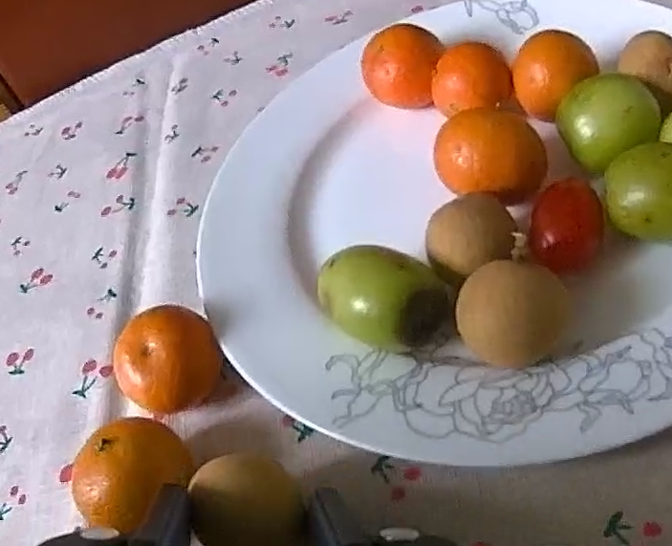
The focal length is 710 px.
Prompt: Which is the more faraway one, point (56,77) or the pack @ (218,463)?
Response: Not visible.

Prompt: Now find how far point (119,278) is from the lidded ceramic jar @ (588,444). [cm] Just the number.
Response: No lidded ceramic jar in this image.

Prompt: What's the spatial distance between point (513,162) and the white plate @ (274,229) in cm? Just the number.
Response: 8.2

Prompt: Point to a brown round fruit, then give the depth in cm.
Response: (248,512), 12.7 cm

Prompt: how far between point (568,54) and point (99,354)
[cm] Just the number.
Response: 18.6

